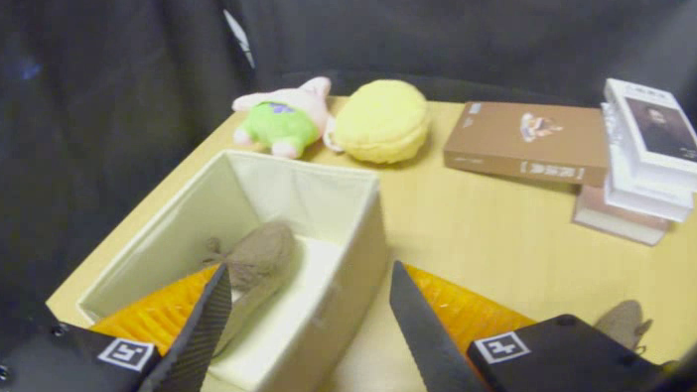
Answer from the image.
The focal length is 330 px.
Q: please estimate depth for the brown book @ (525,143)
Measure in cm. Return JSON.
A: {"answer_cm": 46.1}
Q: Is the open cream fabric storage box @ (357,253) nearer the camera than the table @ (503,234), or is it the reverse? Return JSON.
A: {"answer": "open cream fabric storage box"}
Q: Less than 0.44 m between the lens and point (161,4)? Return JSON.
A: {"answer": false}
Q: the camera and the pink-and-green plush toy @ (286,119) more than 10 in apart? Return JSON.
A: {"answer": true}
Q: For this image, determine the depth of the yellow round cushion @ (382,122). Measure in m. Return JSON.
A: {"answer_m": 0.504}
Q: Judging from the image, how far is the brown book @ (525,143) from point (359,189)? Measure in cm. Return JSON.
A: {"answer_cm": 31.6}
